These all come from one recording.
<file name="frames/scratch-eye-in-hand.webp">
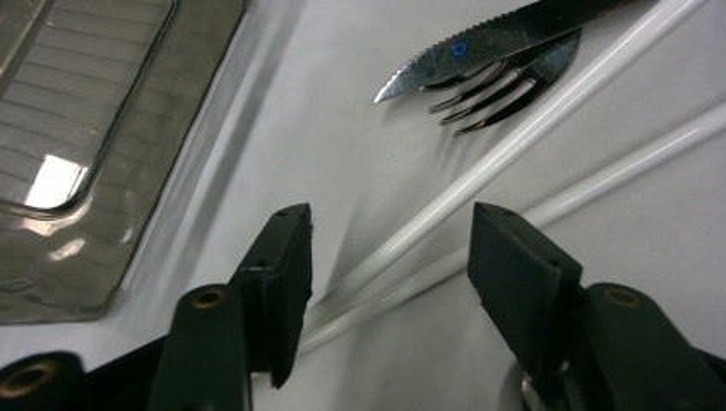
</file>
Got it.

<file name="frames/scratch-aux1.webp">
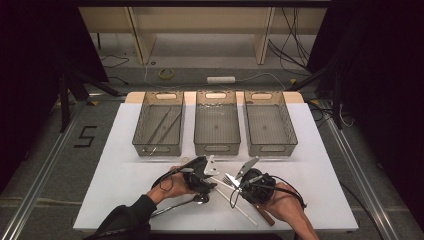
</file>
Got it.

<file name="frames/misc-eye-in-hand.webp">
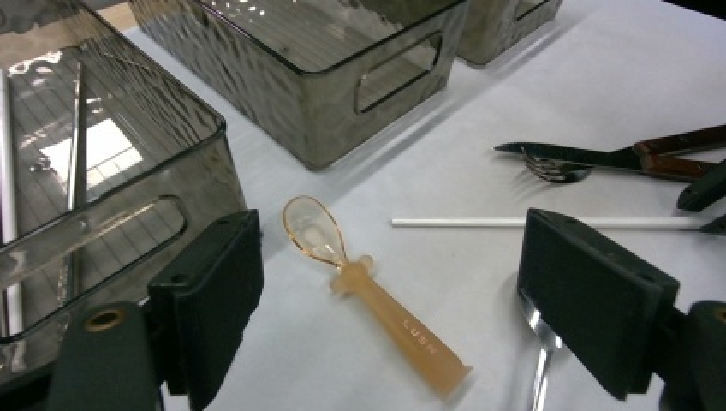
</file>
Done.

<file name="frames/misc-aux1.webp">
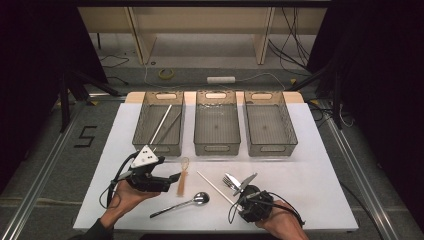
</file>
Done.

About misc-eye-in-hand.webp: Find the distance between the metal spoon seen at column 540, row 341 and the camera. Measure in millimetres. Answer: 189 millimetres.
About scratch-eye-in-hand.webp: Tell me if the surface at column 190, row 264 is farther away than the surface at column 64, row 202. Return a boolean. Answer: True
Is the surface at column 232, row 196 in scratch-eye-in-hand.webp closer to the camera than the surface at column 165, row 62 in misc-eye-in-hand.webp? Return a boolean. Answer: True
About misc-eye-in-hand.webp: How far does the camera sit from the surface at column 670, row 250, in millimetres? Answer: 226 millimetres.
